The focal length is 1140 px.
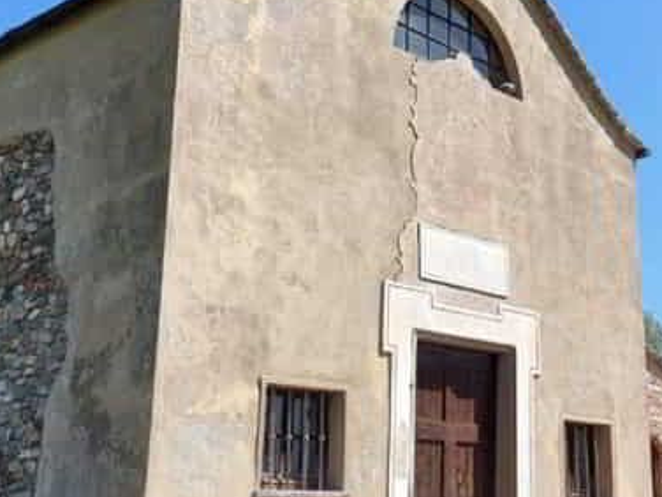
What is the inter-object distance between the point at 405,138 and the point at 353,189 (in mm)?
864

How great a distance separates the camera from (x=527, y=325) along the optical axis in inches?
432

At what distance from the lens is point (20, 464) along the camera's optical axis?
938 centimetres

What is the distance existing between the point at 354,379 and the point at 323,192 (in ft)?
5.17

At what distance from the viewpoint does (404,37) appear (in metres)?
10.8

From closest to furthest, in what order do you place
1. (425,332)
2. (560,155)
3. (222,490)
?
(222,490), (425,332), (560,155)

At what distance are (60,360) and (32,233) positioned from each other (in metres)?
1.31

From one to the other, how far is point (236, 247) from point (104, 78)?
1.95 m

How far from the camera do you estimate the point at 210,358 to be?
28.4ft

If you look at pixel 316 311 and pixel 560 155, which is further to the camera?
pixel 560 155

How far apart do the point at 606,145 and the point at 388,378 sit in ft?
14.6

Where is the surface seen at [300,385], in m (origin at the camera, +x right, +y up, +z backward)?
(-0.23, -1.08, -9.14)

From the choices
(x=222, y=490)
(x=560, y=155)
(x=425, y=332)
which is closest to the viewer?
(x=222, y=490)

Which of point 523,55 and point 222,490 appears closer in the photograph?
point 222,490

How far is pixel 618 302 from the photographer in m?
12.2

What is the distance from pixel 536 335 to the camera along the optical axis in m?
11.0

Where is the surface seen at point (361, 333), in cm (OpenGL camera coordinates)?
(26, -72, -963)

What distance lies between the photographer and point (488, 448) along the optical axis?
1076 cm

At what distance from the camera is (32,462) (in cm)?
925

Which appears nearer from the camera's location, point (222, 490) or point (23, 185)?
point (222, 490)

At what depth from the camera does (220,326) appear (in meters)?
8.75

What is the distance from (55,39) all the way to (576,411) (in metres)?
6.09

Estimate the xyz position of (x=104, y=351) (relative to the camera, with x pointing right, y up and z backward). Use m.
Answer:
(-1.68, -0.77, -8.86)
